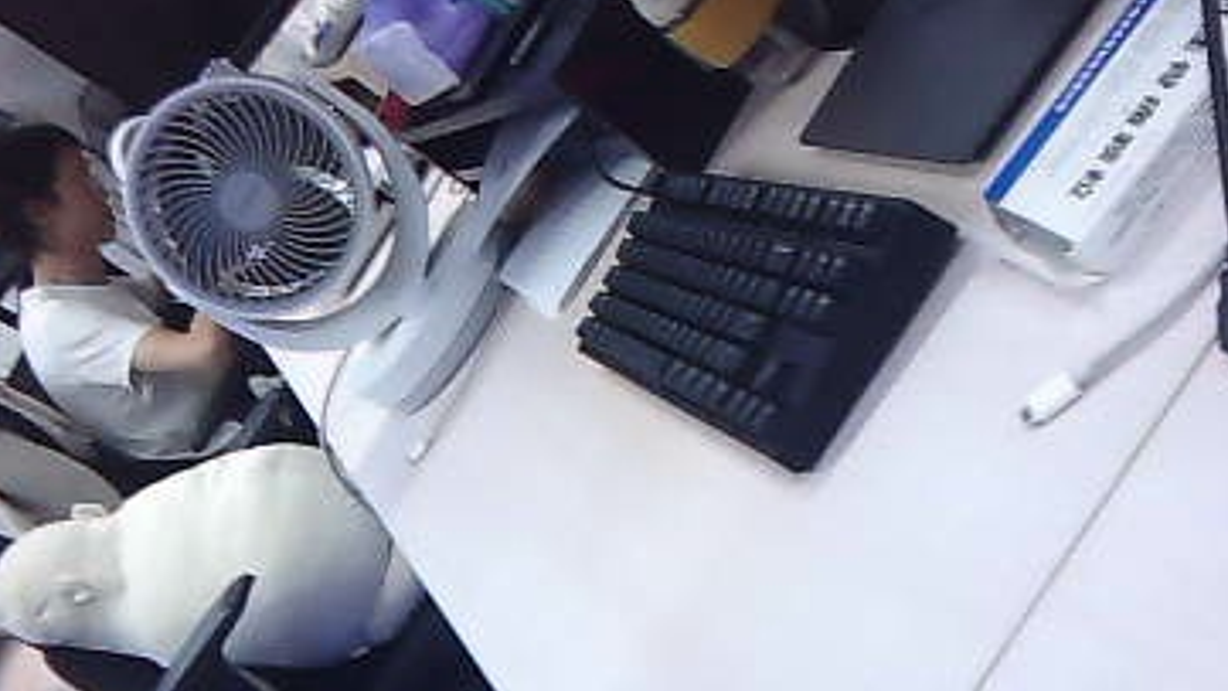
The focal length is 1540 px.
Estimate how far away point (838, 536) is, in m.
0.677
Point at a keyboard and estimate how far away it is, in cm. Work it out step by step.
Location: (756, 297)
Endpoints: (694, 413), (819, 191)
Apparent span = √((819 - 694)² + (413 - 191)²) = 255 px
Real span ≈ 12.9 cm
Distance from the camera = focal length × real span / apparent span = 1540 × 12.9 / 255 = 77.9 cm
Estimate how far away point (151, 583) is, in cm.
206.3
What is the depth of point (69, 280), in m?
3.004
